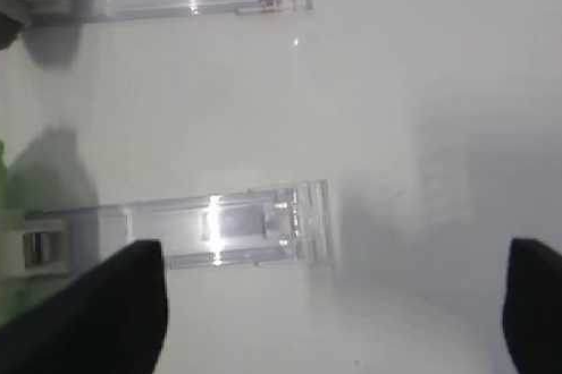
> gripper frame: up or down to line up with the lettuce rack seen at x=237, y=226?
Down.
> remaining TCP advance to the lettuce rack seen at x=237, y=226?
13.9 centimetres.
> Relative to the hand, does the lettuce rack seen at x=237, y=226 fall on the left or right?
Left.
